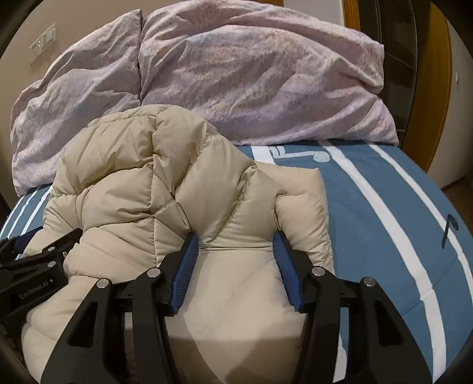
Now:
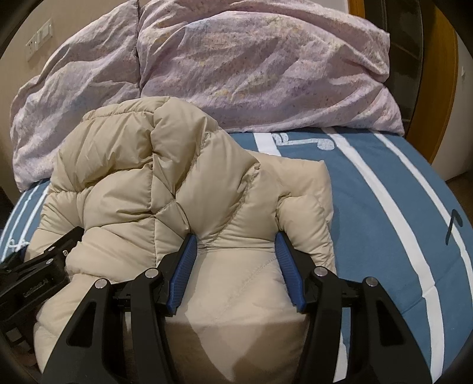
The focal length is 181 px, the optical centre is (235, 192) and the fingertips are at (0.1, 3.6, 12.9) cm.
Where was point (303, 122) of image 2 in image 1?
[300, 135]
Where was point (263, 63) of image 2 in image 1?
[261, 77]
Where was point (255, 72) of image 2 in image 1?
[253, 86]
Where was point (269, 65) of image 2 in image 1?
[267, 79]
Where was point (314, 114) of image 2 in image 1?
[311, 127]
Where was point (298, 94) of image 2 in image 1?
[295, 107]
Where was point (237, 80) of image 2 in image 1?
[236, 94]
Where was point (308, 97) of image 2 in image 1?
[304, 110]
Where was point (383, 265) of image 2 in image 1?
[379, 269]
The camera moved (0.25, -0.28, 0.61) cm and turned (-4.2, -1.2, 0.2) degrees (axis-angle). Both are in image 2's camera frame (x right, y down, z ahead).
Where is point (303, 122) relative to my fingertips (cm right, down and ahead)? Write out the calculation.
Same point in image 1: (300, 135)
Lens distortion: too large to triangulate
Estimated depth ~ 27.2 cm
Right of the camera ~ 11.5 cm
Down from the camera ~ -11.7 cm
Offset = (right, down, depth) - fingertips = (11.5, -11.7, 27.2) - (0.1, 3.6, 12.9) = (11.4, -15.3, 14.3) cm
Would the fingertips close on that exact spot? no
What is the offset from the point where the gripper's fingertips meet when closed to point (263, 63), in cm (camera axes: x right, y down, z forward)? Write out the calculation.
Same point in image 1: (261, 77)
Lens distortion: too large to triangulate
Estimated depth ~ 22.4 cm
Right of the camera ~ 4.4 cm
Down from the camera ~ -19.9 cm
Offset = (right, down, depth) - fingertips = (4.4, -19.9, 22.4) - (0.1, 3.6, 12.9) = (4.3, -23.5, 9.5) cm
Would the fingertips close on that exact spot? no
